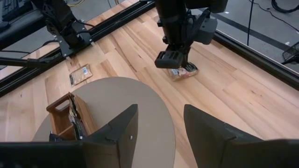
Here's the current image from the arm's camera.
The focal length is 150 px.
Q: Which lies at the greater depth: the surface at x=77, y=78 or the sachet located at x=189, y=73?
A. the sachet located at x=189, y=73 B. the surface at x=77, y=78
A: B
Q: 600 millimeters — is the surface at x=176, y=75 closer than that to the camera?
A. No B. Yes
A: B
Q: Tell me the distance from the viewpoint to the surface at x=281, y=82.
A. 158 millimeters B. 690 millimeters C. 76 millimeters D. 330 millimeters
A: D
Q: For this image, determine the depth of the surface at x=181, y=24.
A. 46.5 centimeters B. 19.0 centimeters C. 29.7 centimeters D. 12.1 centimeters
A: C
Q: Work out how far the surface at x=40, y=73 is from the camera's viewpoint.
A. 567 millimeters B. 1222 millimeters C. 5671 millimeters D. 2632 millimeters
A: A
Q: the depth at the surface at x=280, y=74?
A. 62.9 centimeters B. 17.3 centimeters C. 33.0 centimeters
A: C
